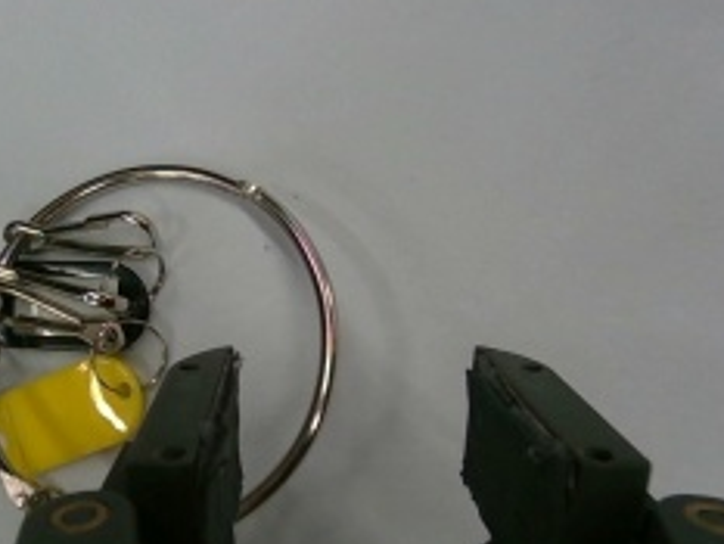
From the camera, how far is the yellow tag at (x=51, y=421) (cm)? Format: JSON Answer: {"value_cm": 16.5}
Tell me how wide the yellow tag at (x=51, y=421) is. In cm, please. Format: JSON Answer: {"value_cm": 2.3}
